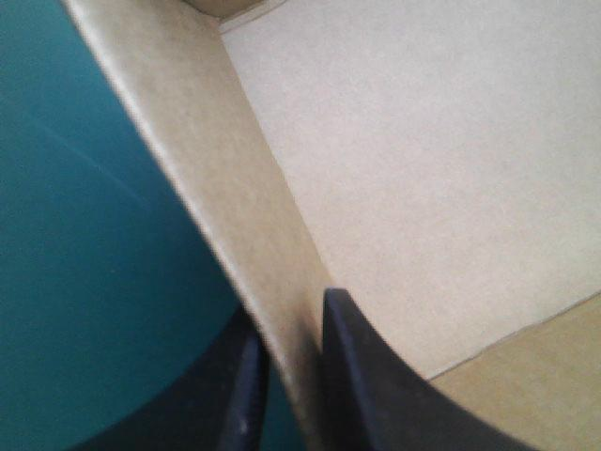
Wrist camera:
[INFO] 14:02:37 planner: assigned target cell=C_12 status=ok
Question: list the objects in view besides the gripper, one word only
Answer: Box

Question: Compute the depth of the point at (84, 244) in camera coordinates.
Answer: 0.193 m

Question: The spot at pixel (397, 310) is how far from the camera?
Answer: 0.191 m

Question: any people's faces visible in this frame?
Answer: No, none visible.

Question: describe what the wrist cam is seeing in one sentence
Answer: A close-up of what looks like an open tan cardboard box with a pale inside, next to a dark teal surface, with dark gripper fingers at the bottom holding its edge.

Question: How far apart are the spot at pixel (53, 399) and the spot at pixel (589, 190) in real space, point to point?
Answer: 0.242 m

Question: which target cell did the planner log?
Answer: The planner logged target cell C_12.

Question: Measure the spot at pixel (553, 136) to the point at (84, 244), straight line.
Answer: 0.194 m

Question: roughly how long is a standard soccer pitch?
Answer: About 105 metres

